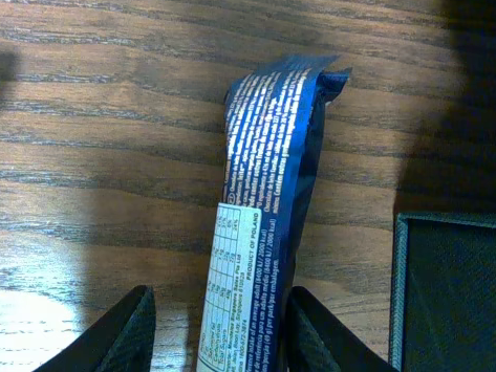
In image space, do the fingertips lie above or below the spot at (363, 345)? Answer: Above.
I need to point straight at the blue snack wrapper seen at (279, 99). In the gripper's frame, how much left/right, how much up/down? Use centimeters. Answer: 1.6 cm to the right, then 5.5 cm up.
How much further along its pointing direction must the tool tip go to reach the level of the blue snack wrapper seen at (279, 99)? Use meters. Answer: 0.010 m.
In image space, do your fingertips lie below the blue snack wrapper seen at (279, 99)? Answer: Yes.
